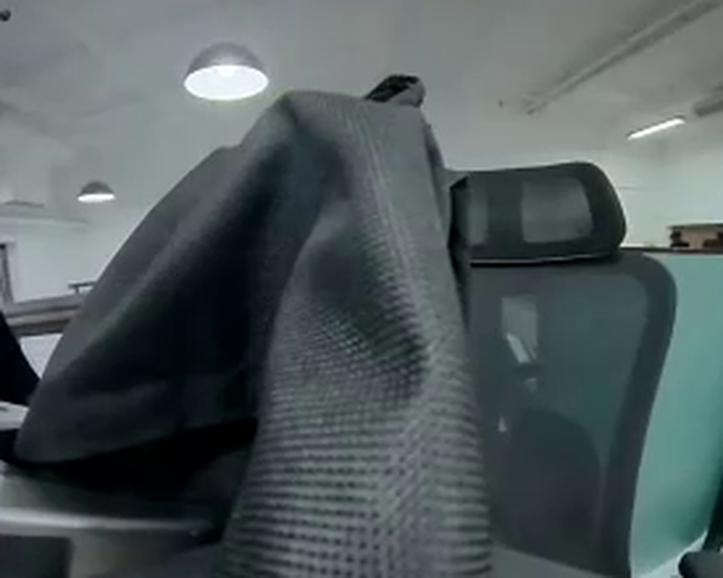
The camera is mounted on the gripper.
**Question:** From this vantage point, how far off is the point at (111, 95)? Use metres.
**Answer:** 3.85 m

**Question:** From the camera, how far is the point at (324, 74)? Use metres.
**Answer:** 4.43 m

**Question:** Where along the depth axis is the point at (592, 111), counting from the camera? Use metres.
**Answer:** 5.23 m

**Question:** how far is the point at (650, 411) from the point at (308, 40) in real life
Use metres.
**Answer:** 4.44 m

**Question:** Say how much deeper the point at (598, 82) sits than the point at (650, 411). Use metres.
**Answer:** 4.04 m

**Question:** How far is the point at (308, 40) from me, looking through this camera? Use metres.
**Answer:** 3.84 m

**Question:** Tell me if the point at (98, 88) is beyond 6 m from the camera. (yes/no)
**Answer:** no

